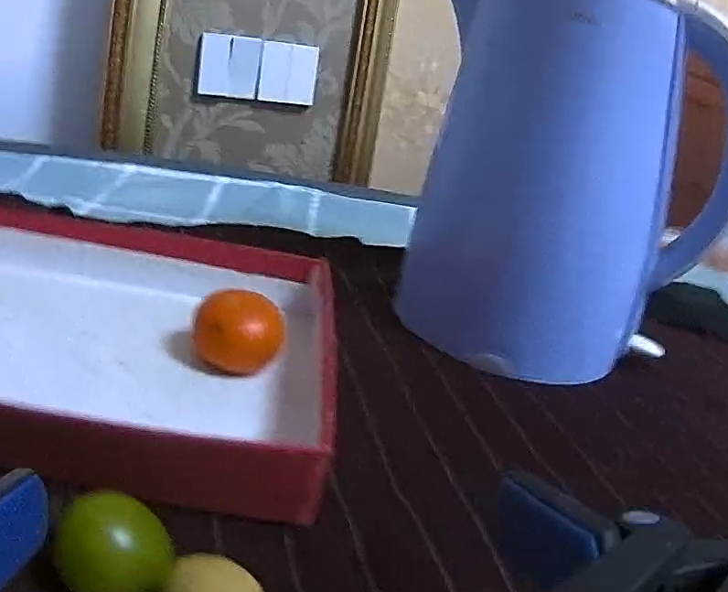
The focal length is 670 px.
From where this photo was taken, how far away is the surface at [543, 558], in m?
Roughly 0.109 meters.
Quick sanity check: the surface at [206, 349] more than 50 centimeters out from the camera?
No
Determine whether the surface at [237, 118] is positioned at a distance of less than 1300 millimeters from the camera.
Yes
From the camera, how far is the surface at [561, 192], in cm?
Looks like 35.1 centimeters.
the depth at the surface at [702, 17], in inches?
Estimated at 13.1 inches.
